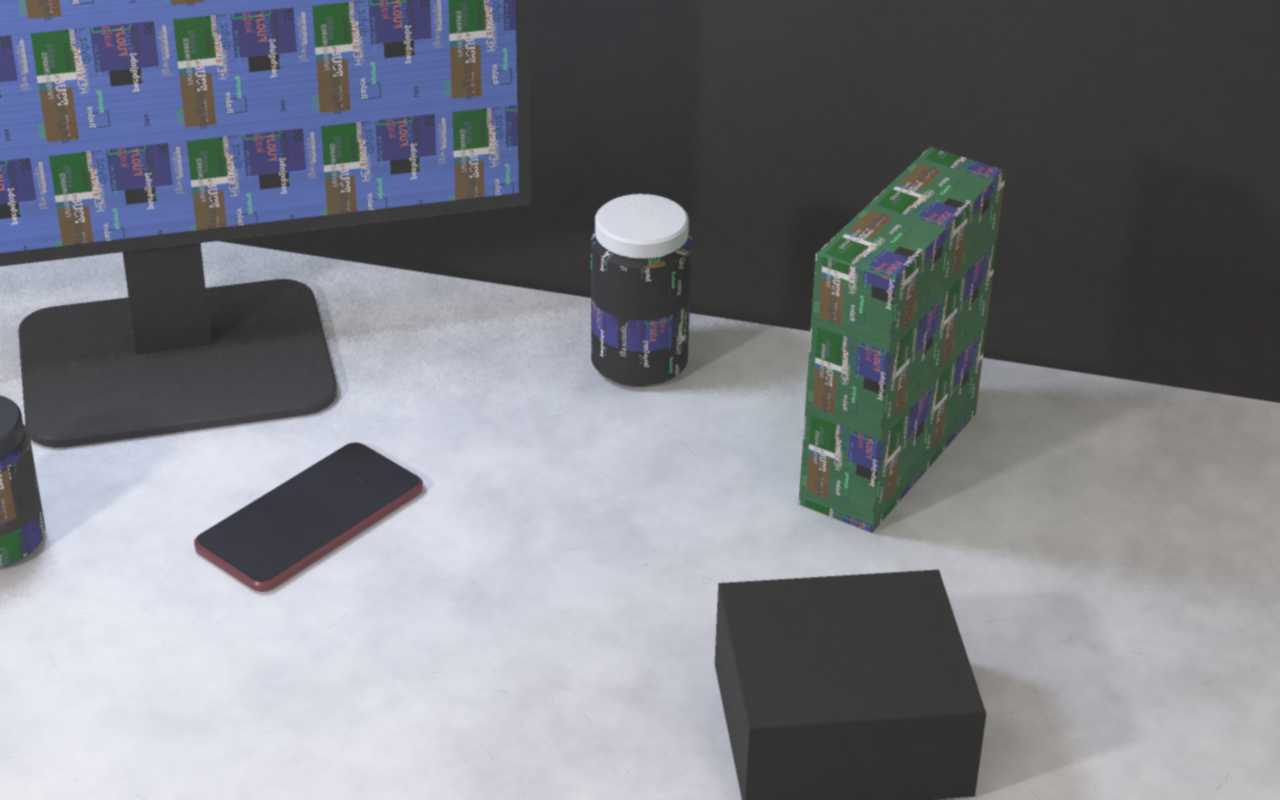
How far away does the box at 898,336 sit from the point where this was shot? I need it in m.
The camera is 1.52 m from the box at 898,336.
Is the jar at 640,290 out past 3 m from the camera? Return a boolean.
False
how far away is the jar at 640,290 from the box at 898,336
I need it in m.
That's roughly 0.23 m.
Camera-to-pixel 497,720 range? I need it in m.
Estimated at 1.45 m.
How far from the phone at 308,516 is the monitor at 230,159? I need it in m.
It comes to 0.26 m.
